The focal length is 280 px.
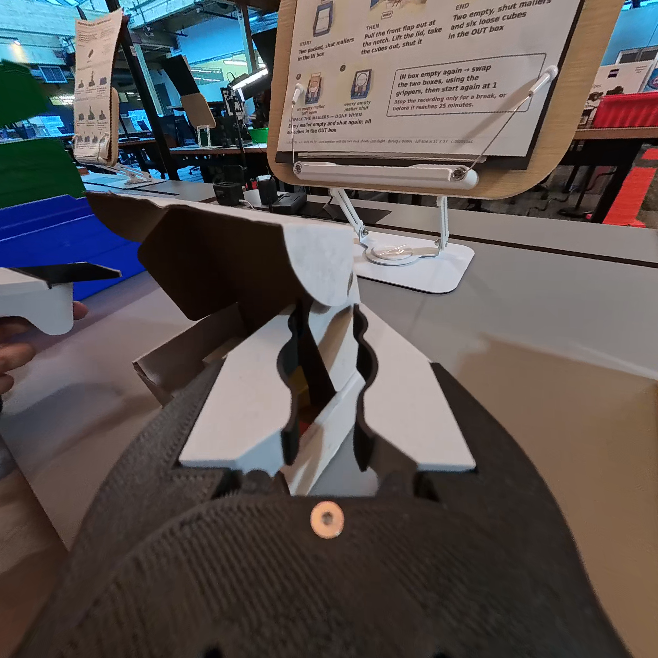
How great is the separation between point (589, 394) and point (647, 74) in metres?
2.059

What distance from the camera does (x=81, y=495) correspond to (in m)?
0.189

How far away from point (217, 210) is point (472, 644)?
13.1 centimetres

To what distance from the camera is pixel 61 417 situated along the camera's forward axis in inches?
9.48

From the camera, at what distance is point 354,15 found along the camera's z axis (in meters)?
0.292

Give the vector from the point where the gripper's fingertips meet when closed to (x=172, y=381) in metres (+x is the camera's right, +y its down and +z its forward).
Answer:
(-0.134, 0.059, 0.083)

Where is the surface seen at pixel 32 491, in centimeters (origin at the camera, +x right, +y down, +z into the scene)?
(-21.2, 11.6, 19.8)

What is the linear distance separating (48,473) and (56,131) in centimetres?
694.8

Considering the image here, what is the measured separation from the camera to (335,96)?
313 mm

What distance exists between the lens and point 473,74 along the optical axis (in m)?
0.247

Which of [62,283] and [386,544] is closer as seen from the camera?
[386,544]

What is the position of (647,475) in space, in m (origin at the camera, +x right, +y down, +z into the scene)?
(0.203, 0.094, 0.176)

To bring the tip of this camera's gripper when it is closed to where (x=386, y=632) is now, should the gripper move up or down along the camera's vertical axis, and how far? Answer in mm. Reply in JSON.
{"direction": "down", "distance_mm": 57}

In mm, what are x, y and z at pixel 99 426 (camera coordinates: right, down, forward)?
(-193, 82, 232)

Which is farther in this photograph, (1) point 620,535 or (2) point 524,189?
(2) point 524,189

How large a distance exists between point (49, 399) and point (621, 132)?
6.194ft

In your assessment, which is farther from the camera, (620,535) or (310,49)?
(310,49)

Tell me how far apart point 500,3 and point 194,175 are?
15.665 feet

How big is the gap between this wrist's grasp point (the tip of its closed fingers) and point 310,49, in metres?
0.355

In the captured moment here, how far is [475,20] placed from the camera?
0.241 metres

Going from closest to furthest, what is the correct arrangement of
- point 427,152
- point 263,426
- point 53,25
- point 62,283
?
1. point 263,426
2. point 62,283
3. point 427,152
4. point 53,25

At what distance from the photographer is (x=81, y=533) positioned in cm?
5.2

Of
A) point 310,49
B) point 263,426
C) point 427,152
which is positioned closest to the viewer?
point 263,426

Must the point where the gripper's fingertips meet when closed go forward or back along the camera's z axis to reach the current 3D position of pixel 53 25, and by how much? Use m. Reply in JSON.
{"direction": "forward", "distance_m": 4.386}

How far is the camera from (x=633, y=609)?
13.2 centimetres

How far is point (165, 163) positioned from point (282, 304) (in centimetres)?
171.6

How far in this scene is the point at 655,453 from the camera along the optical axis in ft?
0.611
